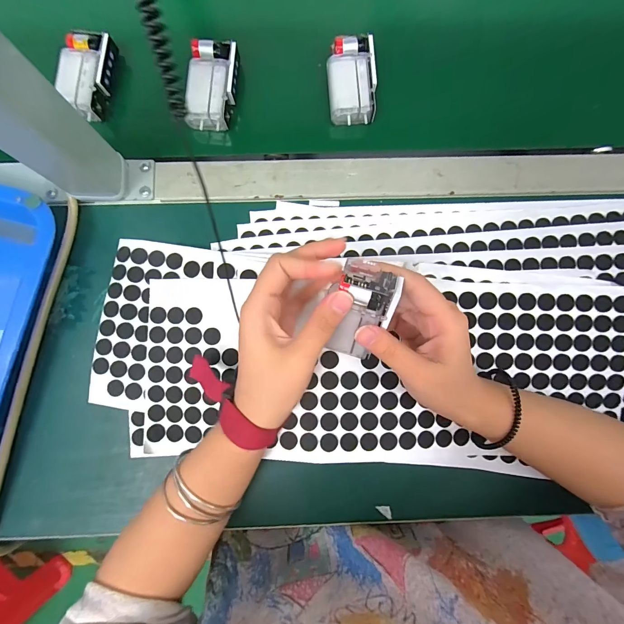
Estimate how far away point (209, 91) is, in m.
0.28
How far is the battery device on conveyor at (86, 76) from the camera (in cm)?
29.4
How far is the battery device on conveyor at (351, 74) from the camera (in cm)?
29.8
